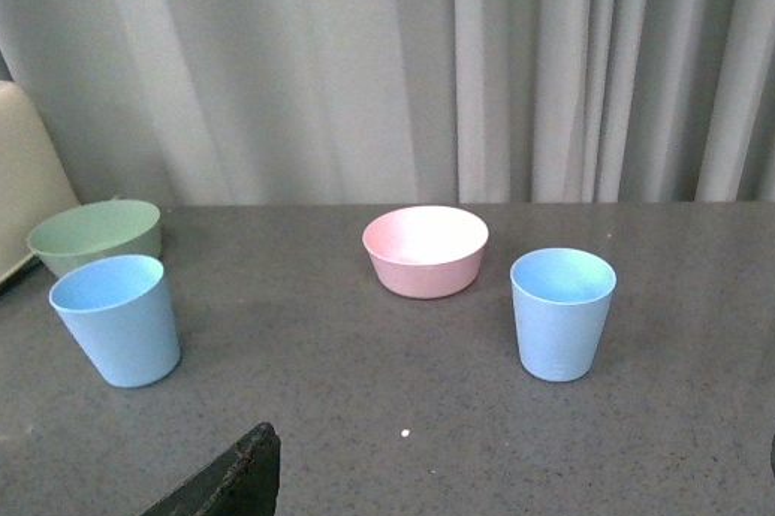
tcp to the cup at (561, 287) along the approach axis, how far
Reply in plain English.
Depth-wise, along the approach, the cup at (561, 287) lies in front of the fingers by 34.3 cm.
How far left or right of the fingertips is the cup at (561, 287)? Reply in plain English.
In the left-right direction, the cup at (561, 287) is displaced from the claw by 6.0 cm to the right.
